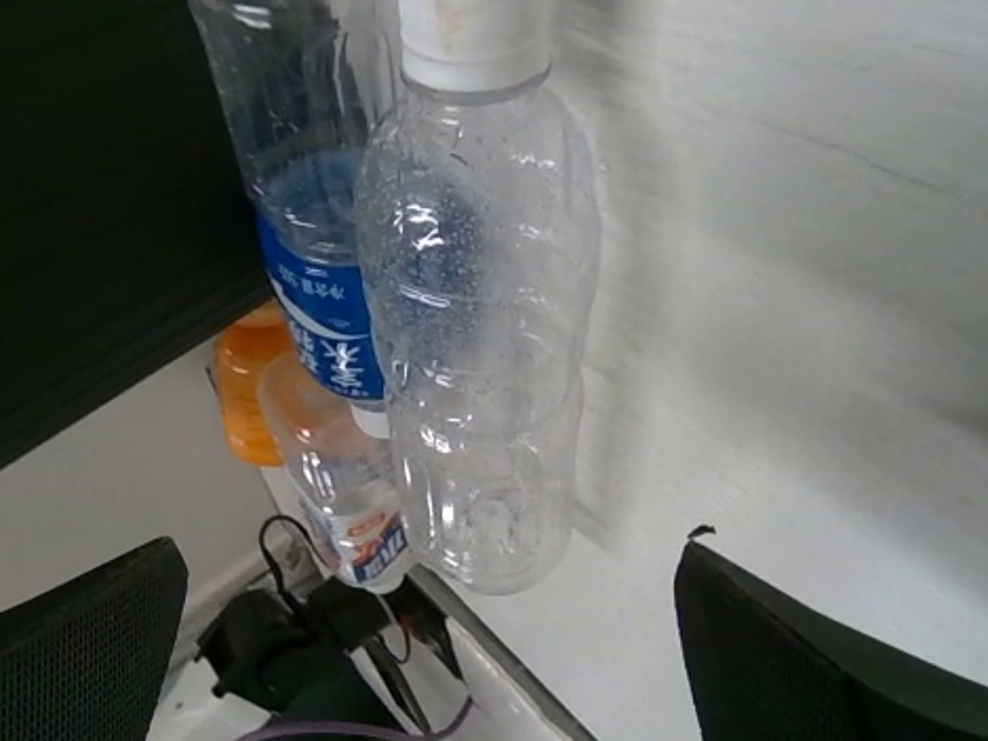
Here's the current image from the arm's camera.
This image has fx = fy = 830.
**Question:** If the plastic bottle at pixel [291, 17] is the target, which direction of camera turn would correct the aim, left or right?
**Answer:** left

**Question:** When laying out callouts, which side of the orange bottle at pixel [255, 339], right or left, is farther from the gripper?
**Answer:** left

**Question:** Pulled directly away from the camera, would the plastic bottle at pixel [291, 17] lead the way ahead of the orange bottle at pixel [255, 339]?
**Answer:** no

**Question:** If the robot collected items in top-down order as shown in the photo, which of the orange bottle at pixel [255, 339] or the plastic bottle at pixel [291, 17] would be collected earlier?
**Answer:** the plastic bottle

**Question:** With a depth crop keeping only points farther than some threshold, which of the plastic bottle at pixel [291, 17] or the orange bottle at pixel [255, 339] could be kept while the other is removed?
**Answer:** the orange bottle

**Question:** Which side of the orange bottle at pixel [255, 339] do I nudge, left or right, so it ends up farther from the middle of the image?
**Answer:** right

